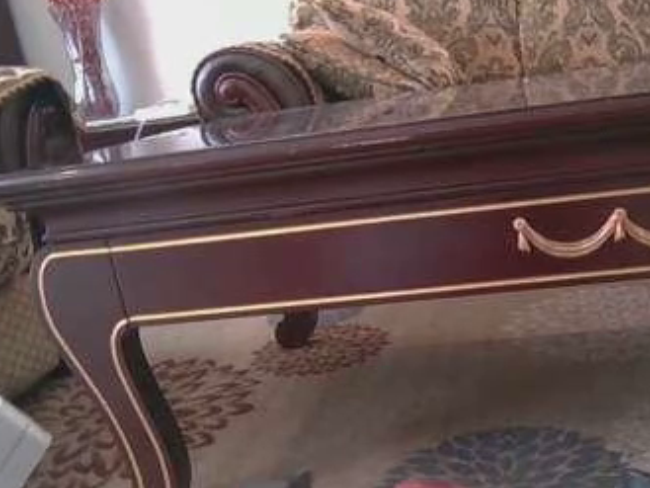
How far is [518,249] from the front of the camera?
0.870 meters

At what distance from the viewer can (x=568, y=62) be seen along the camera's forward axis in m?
2.350

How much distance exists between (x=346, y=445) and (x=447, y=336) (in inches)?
18.54

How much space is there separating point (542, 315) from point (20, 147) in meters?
1.145

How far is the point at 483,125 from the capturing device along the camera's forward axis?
812 mm

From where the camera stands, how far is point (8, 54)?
123.71 inches

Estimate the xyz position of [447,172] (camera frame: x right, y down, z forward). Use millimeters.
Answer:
(137, -79, 860)

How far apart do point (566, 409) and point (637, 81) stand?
0.545 m

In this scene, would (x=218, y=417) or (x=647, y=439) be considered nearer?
(x=647, y=439)

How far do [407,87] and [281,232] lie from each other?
1.244 metres

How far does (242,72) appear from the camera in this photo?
6.884ft

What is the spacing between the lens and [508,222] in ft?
2.831

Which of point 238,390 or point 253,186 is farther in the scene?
point 238,390

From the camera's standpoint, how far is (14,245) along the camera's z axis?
1.548 metres

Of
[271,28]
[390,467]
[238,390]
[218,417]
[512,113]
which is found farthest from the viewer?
[271,28]

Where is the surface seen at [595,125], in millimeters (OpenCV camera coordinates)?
(282, -124, 790)

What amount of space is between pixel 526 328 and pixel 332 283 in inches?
30.94

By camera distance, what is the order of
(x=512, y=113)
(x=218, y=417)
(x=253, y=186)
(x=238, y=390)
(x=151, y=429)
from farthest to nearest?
(x=238, y=390) → (x=218, y=417) → (x=151, y=429) → (x=253, y=186) → (x=512, y=113)

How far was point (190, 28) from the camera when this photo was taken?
3048mm

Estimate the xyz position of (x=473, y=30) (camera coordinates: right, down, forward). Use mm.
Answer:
(472, -674, 2471)

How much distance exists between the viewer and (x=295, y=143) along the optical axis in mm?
874

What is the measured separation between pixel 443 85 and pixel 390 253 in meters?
1.280
